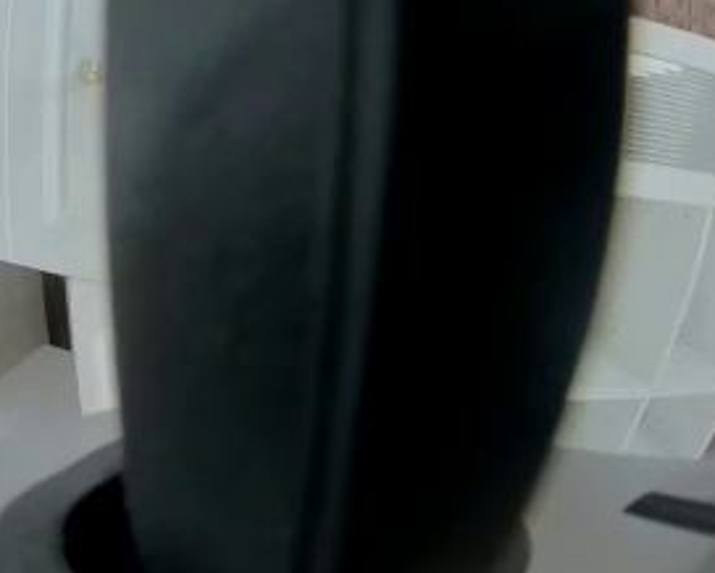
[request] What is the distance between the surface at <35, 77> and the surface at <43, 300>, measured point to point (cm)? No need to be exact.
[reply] Around 100 centimetres.
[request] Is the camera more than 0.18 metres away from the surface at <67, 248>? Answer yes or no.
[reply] Yes.
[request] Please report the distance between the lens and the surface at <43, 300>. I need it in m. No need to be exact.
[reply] 0.96 metres or so.
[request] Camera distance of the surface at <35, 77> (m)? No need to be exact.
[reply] The depth is 0.24 metres.
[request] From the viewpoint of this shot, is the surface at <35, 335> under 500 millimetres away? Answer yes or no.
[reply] No.
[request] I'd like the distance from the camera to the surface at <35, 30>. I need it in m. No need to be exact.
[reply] That's 0.22 metres.
